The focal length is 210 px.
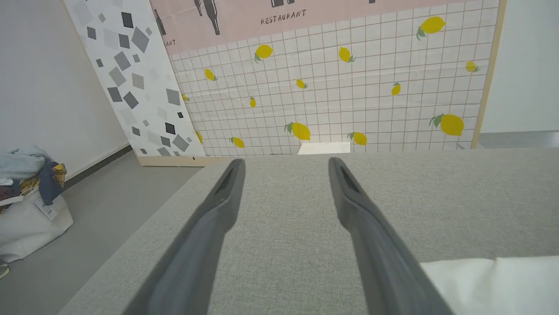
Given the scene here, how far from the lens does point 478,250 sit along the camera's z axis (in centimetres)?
21.0

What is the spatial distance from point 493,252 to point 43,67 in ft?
6.762

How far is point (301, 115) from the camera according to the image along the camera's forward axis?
974mm

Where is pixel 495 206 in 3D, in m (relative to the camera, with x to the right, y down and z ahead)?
(0.273, 0.070, 0.252)

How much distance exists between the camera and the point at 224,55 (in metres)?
0.940

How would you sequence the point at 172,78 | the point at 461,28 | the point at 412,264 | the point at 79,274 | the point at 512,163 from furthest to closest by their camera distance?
1. the point at 172,78
2. the point at 79,274
3. the point at 461,28
4. the point at 512,163
5. the point at 412,264

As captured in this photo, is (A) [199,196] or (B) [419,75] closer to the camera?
(A) [199,196]

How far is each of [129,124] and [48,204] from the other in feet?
1.880

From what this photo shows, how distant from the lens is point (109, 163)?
1703 millimetres

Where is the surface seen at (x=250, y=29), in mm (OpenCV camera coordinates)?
(-106, -482, 860)

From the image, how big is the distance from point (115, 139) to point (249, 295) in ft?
6.504

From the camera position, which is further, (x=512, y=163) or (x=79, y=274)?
(x=79, y=274)

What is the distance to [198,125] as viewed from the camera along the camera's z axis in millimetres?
1175

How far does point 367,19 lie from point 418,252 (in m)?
0.780

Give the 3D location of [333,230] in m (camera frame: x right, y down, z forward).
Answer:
(0.073, 0.103, 0.273)

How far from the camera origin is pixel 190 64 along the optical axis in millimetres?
1008

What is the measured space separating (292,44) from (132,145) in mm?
1220

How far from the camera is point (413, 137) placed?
0.881 meters

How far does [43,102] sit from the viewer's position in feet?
4.182

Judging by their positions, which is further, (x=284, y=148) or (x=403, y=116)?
(x=284, y=148)

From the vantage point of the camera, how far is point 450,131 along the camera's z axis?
0.826 meters

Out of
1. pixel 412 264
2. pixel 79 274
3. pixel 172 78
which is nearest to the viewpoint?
pixel 412 264

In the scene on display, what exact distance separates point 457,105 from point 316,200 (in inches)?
31.34
